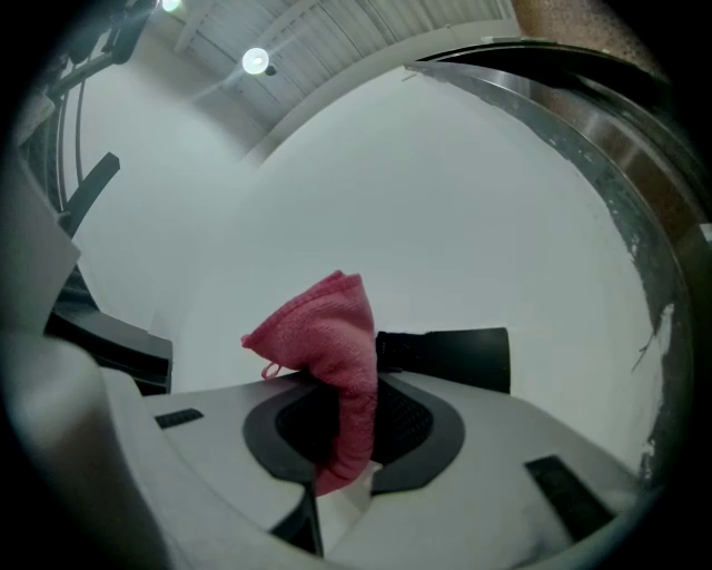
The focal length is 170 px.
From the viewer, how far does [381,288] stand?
13.9 cm

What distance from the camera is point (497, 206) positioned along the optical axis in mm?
107

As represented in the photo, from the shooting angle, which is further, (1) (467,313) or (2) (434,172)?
(2) (434,172)

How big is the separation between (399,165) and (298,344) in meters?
0.233

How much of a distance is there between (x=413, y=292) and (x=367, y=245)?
0.229ft

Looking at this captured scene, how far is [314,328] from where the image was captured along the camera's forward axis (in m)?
0.079

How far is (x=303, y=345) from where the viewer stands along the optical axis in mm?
79

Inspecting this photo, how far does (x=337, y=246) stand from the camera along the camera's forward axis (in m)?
0.192

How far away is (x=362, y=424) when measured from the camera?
8.3cm

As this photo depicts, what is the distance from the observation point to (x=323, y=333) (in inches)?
3.08

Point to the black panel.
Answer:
(452, 356)

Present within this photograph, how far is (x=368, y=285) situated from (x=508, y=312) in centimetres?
10.7

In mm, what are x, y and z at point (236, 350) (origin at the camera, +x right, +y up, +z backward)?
(-207, -122, -240)

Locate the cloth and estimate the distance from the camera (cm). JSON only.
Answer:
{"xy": [334, 341], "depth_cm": 7.8}

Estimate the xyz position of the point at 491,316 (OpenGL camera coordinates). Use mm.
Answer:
(84, -23, -87)

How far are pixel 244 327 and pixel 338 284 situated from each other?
0.255 m

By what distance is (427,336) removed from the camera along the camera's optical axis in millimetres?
102

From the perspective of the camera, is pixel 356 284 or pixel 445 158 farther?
pixel 445 158

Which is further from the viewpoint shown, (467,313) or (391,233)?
(391,233)
